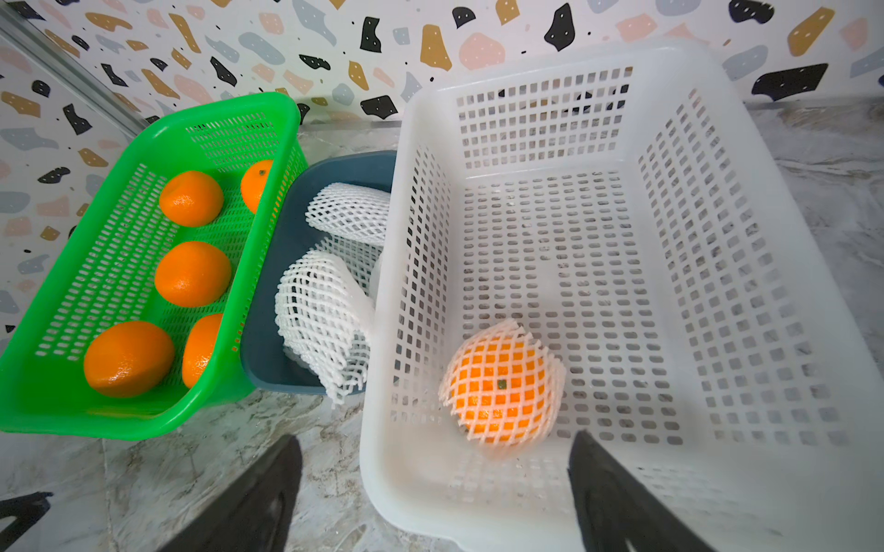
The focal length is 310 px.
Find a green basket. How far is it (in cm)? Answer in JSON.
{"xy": [96, 292], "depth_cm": 36.6}
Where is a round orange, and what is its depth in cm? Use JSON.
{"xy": [130, 355], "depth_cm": 32.5}
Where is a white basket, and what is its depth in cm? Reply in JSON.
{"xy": [603, 217], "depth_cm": 32.1}
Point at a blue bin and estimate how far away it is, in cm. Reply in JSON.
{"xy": [274, 372], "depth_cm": 29.7}
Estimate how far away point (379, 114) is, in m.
0.497
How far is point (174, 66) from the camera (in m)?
0.498
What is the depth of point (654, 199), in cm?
29.5
